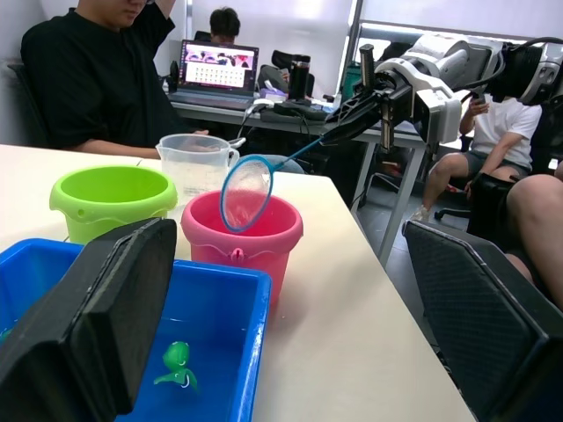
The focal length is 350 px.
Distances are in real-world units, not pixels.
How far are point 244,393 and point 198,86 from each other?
4.855ft

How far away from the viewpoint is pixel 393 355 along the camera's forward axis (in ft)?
1.04

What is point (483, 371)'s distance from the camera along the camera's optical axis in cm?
6.8

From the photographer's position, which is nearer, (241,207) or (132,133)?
(241,207)

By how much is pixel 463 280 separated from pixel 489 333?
1.1cm

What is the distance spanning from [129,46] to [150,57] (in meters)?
0.08

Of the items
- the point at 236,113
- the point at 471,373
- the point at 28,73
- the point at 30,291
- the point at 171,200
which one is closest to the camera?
the point at 471,373

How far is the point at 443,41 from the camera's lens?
0.39 m

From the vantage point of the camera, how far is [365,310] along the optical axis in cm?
37.0

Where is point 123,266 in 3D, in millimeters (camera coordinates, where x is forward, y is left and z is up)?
(66, 29, -11)

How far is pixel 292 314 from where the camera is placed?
35.0 centimetres

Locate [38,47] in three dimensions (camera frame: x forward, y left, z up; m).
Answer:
(0.826, 0.574, 0.394)

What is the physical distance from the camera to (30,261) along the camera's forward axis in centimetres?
26.7

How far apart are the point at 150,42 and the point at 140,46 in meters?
0.08

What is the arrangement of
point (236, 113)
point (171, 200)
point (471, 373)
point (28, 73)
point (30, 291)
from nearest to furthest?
point (471, 373)
point (30, 291)
point (171, 200)
point (28, 73)
point (236, 113)

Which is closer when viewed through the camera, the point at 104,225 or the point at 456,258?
the point at 456,258

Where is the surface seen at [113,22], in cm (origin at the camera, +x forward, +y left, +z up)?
(91.6, 43.5, 50.4)

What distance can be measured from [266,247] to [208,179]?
23.1 centimetres

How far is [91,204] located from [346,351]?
26.8 cm

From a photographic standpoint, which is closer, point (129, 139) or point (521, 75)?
point (521, 75)

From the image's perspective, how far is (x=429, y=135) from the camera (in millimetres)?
318

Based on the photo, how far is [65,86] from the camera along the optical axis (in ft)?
2.80

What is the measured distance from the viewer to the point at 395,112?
0.34m
